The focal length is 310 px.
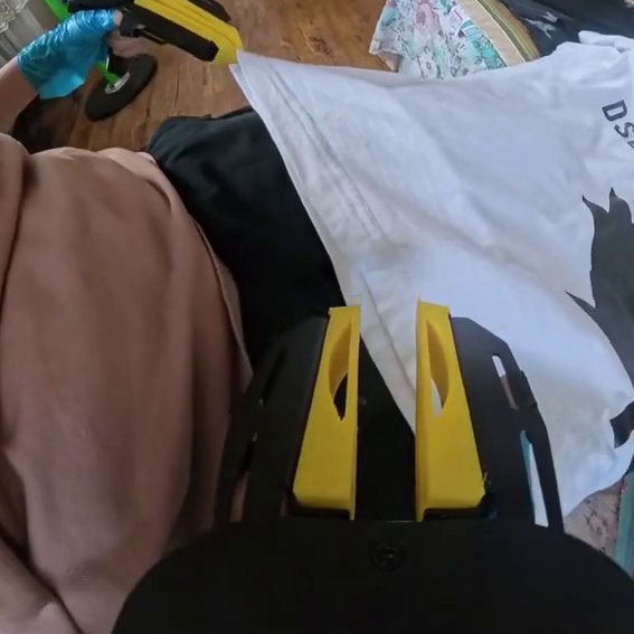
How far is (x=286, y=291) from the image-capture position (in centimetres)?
20.3

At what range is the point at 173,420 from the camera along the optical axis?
14.2 cm

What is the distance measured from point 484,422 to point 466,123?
27.2 cm

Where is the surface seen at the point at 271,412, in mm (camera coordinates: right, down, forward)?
(-13, 24, 80)

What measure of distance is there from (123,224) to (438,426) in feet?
0.61

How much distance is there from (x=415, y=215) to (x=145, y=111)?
147.0 cm

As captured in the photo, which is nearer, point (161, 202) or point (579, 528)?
point (161, 202)

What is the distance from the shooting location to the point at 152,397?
13.9 centimetres

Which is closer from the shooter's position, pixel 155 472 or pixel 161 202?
pixel 155 472

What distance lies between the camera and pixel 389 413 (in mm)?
181

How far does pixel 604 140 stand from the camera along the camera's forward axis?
259 millimetres

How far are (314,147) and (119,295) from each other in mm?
160

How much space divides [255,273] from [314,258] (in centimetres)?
4.0

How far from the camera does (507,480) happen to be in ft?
0.18

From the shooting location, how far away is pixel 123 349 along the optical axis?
0.14 metres

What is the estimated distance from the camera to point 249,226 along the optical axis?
20.1cm

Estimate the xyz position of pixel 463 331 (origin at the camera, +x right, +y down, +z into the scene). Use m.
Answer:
(0.047, 0.005, 0.094)

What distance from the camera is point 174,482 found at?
0.437ft

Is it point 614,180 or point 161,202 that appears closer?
point 161,202

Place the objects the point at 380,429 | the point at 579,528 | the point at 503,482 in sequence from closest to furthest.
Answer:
the point at 503,482 < the point at 380,429 < the point at 579,528

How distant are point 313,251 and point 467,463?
0.549 feet

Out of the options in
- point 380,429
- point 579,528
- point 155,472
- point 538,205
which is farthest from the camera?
point 579,528

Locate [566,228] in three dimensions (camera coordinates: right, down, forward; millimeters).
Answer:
(247, -92, 239)
